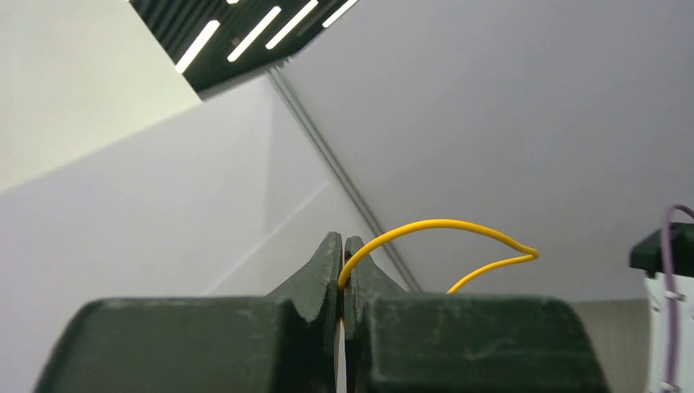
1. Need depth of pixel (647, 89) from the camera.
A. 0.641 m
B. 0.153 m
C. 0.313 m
A
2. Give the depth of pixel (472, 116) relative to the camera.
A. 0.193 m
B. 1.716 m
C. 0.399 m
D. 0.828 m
D
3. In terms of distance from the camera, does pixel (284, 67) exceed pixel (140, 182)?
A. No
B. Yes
B
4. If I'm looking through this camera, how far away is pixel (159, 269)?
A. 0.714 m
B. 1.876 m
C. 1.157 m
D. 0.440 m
A
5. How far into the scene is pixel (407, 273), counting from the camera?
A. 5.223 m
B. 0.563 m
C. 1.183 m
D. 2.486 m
C
